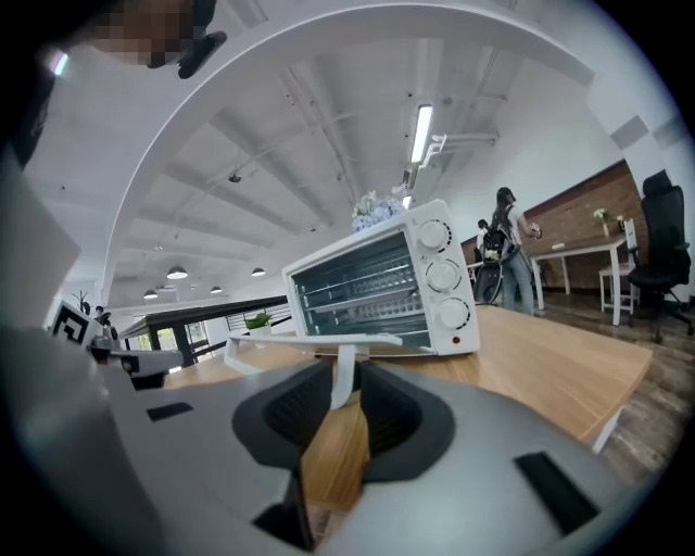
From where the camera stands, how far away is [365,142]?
2631 mm

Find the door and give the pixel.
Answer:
(314, 342)

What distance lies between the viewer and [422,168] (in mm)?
2816

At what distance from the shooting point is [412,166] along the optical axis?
268.4cm

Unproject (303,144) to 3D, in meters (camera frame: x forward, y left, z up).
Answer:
(2.478, 0.888, 2.516)

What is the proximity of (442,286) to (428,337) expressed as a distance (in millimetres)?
108

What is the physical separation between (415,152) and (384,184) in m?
1.97

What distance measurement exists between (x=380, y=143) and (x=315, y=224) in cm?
419.1

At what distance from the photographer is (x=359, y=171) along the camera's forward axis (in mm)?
3506

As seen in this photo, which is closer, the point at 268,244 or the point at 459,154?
the point at 459,154

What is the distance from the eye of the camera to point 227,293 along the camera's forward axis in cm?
673.5

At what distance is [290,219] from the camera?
5.46m

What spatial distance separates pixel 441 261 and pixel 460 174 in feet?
16.30

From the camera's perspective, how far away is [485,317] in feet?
1.25

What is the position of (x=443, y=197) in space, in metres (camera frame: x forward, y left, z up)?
(4.699, -3.087, 2.764)

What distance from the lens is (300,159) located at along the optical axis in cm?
282.9

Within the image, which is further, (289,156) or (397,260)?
(289,156)
